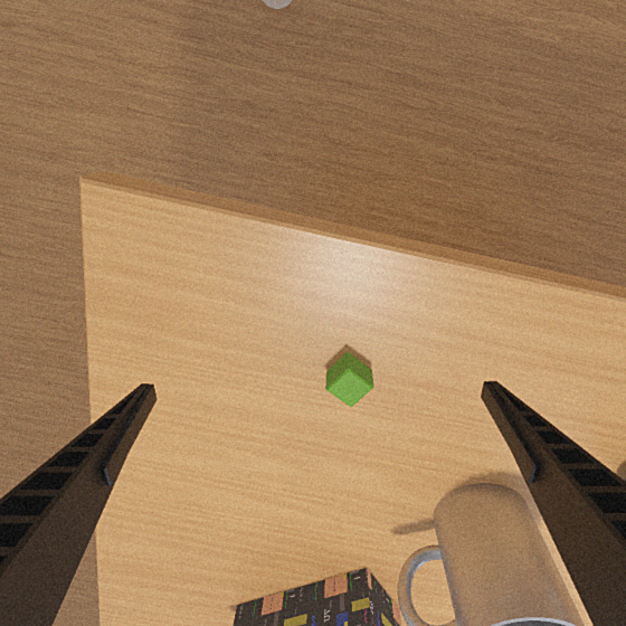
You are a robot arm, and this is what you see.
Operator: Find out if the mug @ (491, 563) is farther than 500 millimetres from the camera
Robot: No
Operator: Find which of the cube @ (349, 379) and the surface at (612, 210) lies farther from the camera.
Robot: surface at (612, 210)
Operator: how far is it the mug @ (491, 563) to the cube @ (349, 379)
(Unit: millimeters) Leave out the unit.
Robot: 147
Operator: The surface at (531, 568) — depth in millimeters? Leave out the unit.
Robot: 252
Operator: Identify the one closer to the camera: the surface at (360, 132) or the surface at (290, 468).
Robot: surface at (290, 468)
